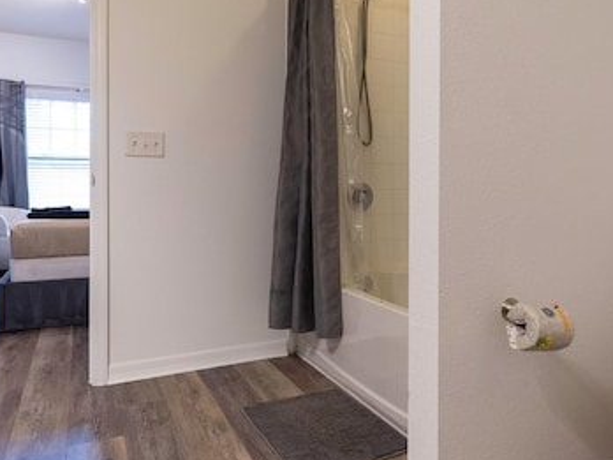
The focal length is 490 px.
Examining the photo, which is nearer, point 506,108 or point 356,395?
point 506,108

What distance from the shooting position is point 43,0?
441cm

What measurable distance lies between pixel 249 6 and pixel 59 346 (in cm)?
204

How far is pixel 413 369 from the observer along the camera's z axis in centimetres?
122

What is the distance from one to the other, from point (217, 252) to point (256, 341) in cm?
49

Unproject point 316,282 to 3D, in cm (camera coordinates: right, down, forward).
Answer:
(5, 22, 217)

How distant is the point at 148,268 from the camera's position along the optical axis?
2328mm

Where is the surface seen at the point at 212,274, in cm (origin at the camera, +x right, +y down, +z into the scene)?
(-44, 20, 245)

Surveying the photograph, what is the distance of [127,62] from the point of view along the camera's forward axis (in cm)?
220

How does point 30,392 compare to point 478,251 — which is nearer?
point 478,251

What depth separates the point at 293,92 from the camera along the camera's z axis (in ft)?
7.51

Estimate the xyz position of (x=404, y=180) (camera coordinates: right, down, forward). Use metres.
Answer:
(0.49, -0.25, 2.37)

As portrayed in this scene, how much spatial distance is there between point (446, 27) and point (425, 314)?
664mm

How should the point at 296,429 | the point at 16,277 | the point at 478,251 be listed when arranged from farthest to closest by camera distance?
the point at 16,277 > the point at 296,429 > the point at 478,251

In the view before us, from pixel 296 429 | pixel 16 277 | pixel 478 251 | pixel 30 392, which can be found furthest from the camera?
pixel 16 277

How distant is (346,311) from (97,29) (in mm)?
1594

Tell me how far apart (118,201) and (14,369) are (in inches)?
37.7

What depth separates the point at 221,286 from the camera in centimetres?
247

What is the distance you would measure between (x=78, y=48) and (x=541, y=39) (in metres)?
5.72

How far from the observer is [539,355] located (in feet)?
4.06

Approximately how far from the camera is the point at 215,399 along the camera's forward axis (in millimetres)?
2091

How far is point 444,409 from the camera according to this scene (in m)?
1.14

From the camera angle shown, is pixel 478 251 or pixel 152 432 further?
pixel 152 432
